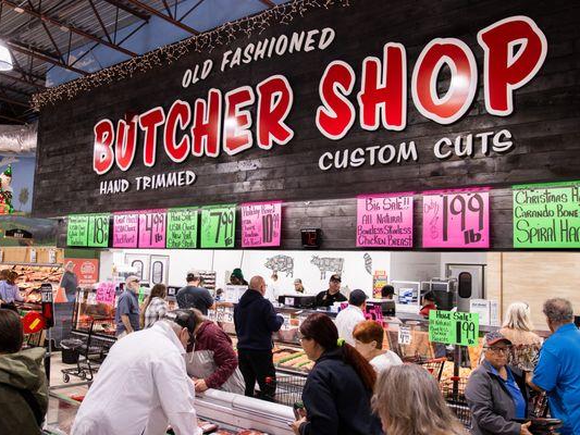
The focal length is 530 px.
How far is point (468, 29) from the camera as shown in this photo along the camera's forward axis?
5.67m

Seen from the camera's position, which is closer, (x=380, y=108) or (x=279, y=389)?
(x=279, y=389)

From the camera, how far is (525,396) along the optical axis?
12.5 feet

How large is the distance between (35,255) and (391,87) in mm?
13751

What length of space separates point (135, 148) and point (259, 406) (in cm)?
672

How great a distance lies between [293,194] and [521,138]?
2845mm

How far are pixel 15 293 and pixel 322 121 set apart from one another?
808 cm

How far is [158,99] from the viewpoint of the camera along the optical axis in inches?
353

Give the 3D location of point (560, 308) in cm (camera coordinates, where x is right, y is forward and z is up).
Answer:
(203, 403, -68)

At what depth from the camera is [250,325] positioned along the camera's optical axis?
228 inches

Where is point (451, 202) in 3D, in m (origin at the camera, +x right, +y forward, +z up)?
(1.77, 5.90, 0.16)

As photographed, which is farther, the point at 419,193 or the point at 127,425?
the point at 419,193

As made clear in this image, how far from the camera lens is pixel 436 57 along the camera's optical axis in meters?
5.85

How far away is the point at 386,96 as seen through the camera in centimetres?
620

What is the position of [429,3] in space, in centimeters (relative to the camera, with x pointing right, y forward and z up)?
(156, 600, 240)

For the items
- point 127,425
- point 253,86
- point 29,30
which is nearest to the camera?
point 127,425

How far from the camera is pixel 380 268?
1346cm

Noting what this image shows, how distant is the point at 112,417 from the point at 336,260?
11835 mm

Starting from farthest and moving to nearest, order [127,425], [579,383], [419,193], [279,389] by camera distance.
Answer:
[419,193]
[279,389]
[579,383]
[127,425]

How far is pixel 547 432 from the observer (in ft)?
12.0

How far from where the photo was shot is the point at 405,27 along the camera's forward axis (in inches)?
243

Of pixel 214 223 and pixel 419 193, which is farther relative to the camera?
pixel 214 223

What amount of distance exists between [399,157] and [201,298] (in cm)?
338
